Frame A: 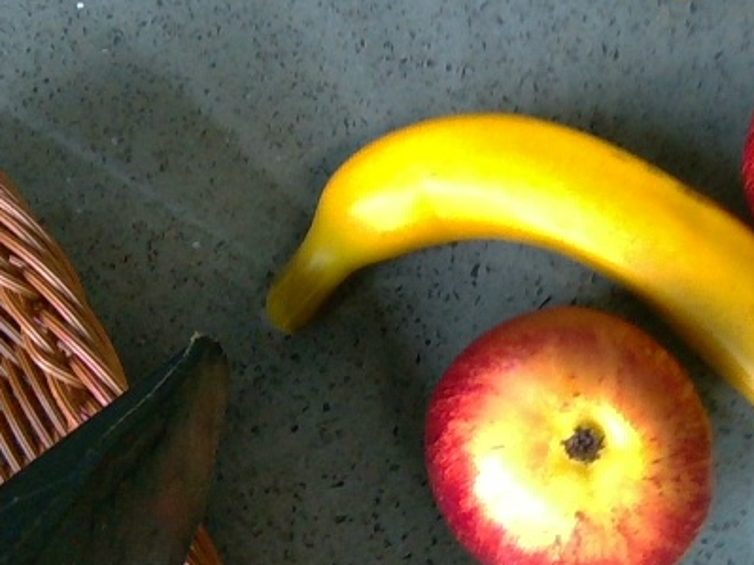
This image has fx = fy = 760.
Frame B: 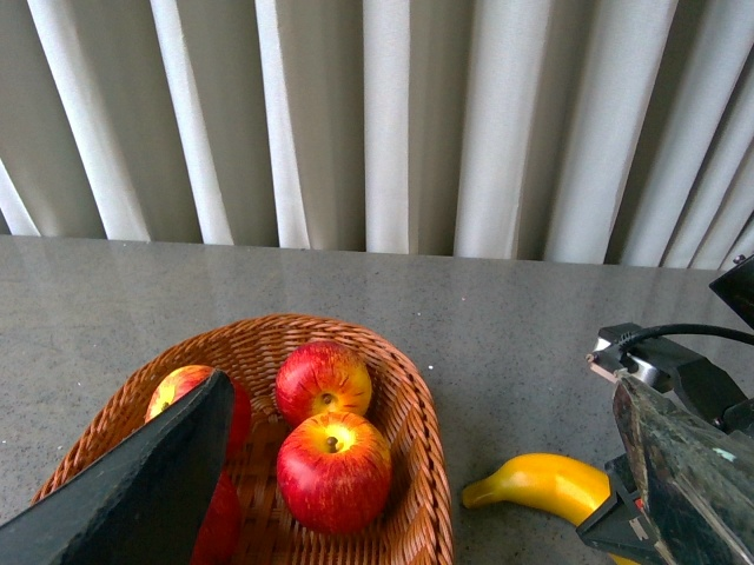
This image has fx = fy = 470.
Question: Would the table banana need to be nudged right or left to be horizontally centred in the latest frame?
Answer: left

